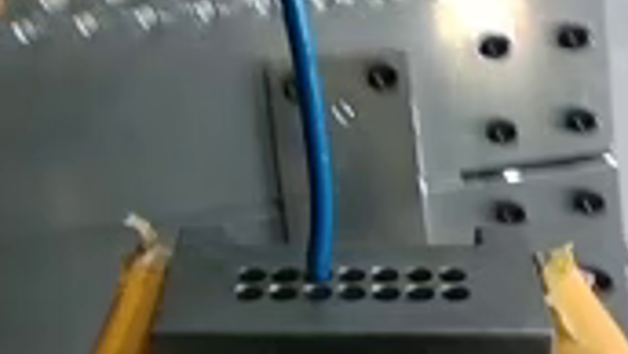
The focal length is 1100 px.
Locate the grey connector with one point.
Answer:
(355, 308)

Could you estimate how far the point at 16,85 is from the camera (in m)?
0.364

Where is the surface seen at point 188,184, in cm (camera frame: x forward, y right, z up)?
(37.8, -4.3, -0.2)

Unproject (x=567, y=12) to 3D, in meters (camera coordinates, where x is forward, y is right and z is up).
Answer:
(0.388, 0.090, 0.059)

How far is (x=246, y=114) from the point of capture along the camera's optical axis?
0.377 m

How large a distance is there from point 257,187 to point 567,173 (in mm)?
113

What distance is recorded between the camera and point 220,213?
1.251 ft

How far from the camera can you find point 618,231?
403mm

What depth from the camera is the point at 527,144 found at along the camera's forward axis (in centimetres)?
39.4

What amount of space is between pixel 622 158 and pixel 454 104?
89 mm

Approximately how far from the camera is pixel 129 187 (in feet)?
1.231

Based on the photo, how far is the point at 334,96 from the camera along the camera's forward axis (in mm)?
375

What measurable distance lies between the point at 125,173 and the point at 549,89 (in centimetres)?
15.2

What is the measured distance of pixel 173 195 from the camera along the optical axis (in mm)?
378

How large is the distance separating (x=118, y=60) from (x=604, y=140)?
0.175 meters

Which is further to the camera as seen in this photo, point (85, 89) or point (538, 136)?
point (538, 136)

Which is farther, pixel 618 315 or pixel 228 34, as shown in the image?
pixel 618 315
